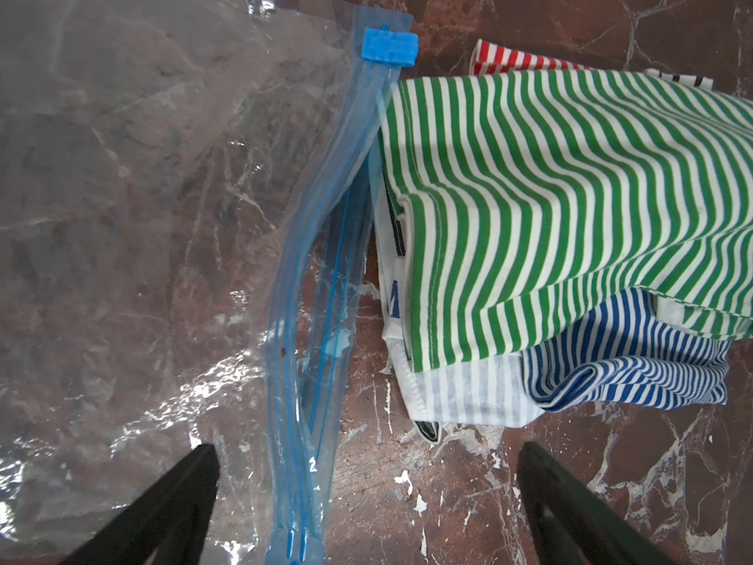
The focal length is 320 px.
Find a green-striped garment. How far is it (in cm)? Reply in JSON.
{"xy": [575, 185], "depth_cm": 15.4}
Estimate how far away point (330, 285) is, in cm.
20.0
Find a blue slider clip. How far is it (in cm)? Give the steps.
Pixel: (387, 45)
Edge pixels: (363, 40), (418, 51)
Span in the image = √((418 − 363)² + (51 − 40)²) = 56 px
Actual span ≈ 3.1 cm
Distance from the camera = focal length × actual span ÷ span in the image = 320 × 3.1 ÷ 56 = 17.7 cm
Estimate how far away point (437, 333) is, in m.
0.161
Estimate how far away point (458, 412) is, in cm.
18.7
